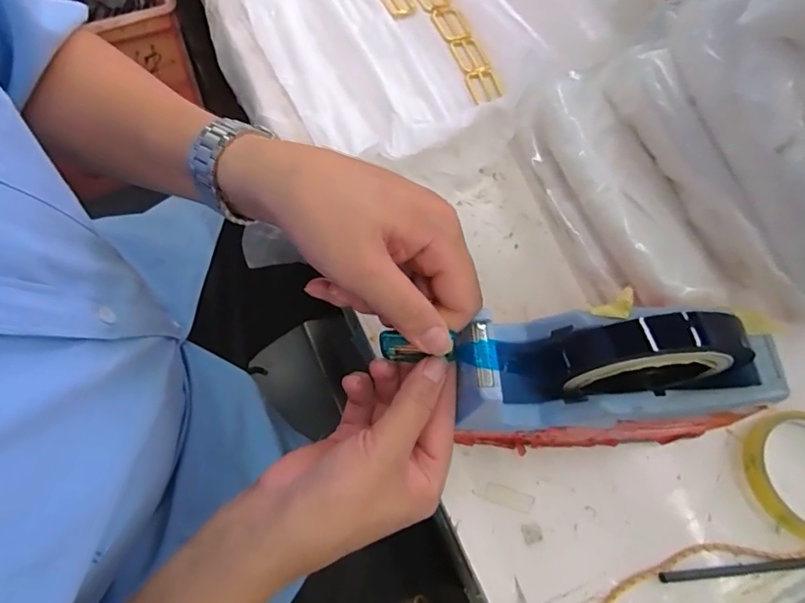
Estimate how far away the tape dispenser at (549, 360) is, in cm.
31.6
